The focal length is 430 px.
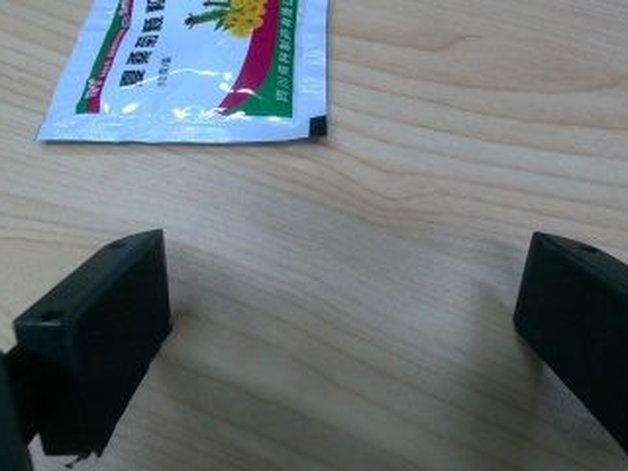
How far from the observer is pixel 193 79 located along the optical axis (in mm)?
128

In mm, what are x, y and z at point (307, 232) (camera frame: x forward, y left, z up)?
(113, 2, 1)

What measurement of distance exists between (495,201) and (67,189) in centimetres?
12.0

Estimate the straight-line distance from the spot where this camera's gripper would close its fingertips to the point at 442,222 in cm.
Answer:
3.1

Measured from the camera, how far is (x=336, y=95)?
0.136m

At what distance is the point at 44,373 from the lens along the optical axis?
0.059 meters

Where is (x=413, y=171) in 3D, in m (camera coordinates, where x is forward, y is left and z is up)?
(0.123, -0.028, 0.018)

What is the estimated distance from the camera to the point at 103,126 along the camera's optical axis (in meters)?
0.123

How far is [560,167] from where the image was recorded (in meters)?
0.126

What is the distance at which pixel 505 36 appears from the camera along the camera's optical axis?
15.0 cm

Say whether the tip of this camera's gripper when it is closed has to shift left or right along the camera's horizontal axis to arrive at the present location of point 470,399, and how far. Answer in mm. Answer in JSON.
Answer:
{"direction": "right", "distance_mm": 31}

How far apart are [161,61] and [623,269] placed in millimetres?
130

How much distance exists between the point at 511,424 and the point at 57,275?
0.115 m

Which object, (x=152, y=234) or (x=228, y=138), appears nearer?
(x=152, y=234)

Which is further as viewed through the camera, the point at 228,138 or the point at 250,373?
the point at 228,138

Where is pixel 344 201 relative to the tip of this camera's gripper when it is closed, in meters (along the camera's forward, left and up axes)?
(0.005, -0.003, 0.016)

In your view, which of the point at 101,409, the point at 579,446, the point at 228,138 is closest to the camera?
the point at 101,409

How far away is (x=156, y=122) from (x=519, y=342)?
114 mm

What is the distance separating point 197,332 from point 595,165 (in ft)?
0.398

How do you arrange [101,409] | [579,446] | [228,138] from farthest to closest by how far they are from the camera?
[228,138]
[579,446]
[101,409]

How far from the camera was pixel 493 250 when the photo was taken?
114mm

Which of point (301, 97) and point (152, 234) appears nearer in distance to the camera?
point (152, 234)

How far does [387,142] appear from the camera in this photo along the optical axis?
128 millimetres

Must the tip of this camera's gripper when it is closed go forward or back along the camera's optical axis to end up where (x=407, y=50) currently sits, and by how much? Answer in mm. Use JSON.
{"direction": "forward", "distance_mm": 33}

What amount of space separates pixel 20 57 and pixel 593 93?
190mm

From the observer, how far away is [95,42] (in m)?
0.139

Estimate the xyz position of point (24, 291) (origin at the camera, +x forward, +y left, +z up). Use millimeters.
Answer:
(105, 73, -14)
